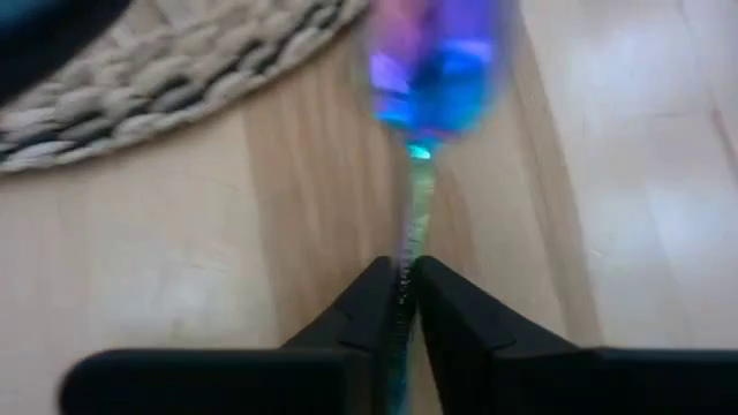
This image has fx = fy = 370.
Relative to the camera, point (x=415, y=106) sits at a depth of 0.115 m.
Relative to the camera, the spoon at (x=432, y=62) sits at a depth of 0.116 m.
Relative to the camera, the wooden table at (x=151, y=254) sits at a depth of 0.098 m.
